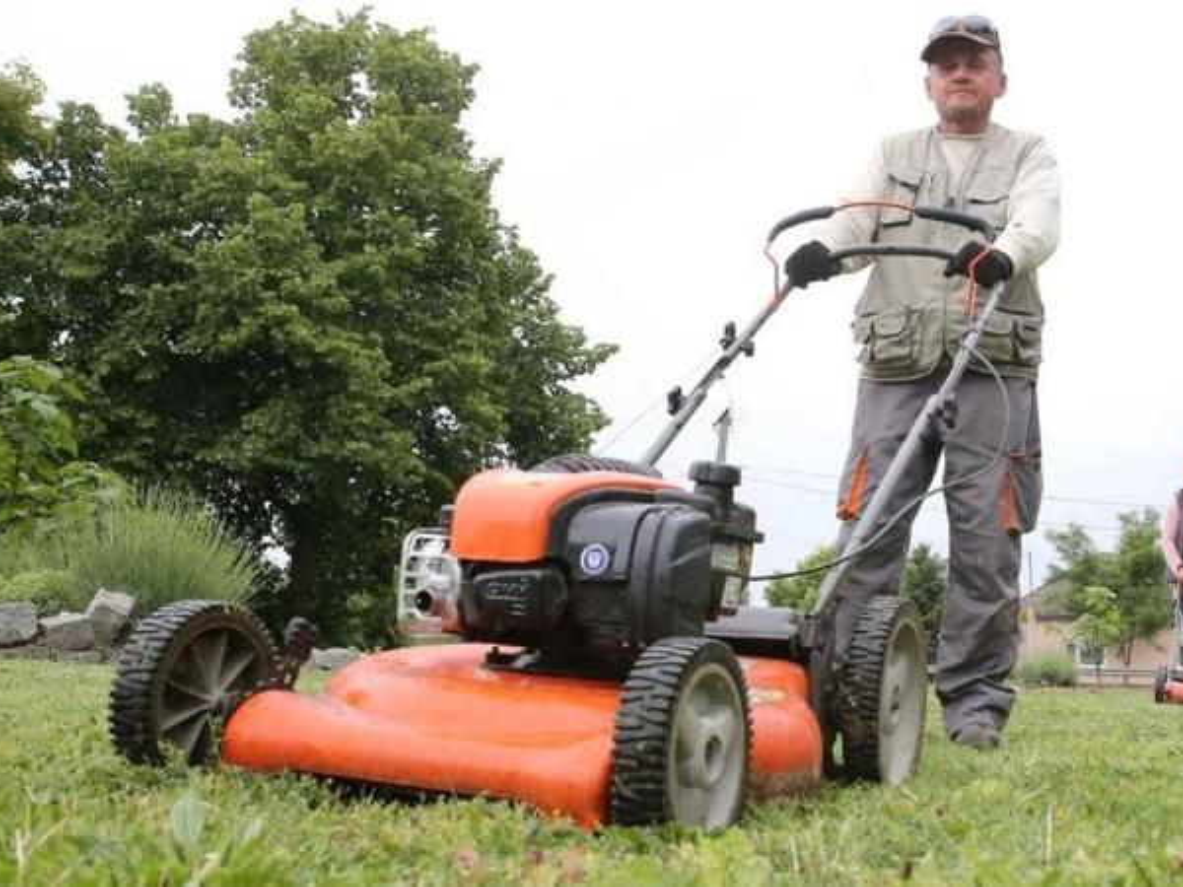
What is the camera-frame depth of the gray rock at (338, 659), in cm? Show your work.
Edges: (311, 658), (358, 658)
Real span across the line of sight ~ 28.6 cm
Apparent span = 358 - 311 = 47 px
Focal length ~ 1600 px
Distance from the camera = focal length * real span / apparent span = 1600 * 28.6 / 47 = 973.6 cm
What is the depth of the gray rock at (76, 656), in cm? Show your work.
Edges: (50, 656), (109, 656)
Real span across the line of sight ~ 31.3 cm
Apparent span = 109 - 50 = 59 px
Distance from the camera = focal length * real span / apparent span = 1600 * 31.3 / 59 = 848.8 cm
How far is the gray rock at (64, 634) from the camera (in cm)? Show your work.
Edges: (41, 630), (94, 630)
Real span across the line of sight ~ 28.4 cm
Apparent span = 94 - 41 = 53 px
Distance from the camera = focal length * real span / apparent span = 1600 * 28.4 / 53 = 857.4 cm
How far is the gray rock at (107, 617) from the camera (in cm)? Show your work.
Edges: (106, 588), (106, 646)
Real span across the line of sight ~ 31.5 cm
Apparent span = 646 - 588 = 58 px
Distance from the camera = focal length * real span / apparent span = 1600 * 31.5 / 58 = 869.0 cm
